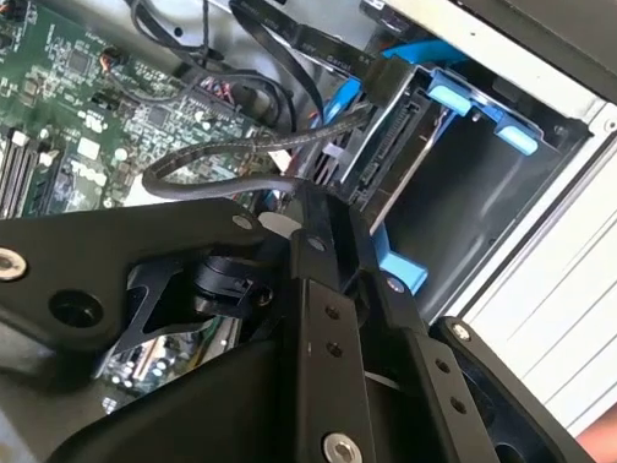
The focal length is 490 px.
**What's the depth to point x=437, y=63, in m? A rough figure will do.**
about 0.18 m

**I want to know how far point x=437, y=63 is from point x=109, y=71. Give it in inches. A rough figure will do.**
about 9 in

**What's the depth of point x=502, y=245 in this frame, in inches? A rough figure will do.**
about 8 in

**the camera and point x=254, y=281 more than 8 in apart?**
no

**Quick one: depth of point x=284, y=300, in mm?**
about 98 mm

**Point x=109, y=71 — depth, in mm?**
about 317 mm

